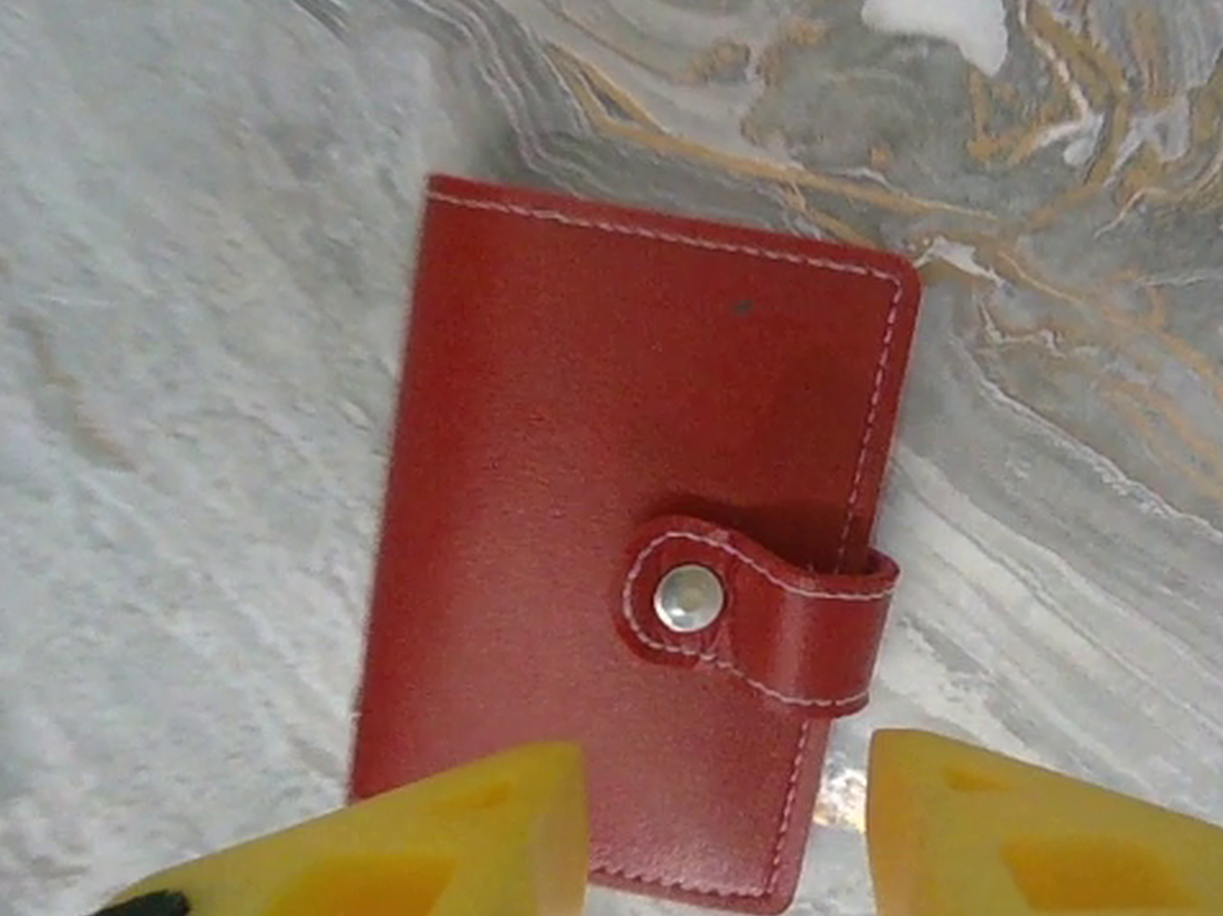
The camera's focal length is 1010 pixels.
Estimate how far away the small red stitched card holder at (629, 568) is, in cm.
15.2
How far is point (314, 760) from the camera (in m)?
0.18
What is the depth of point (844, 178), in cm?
14.9
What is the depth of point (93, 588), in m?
0.19
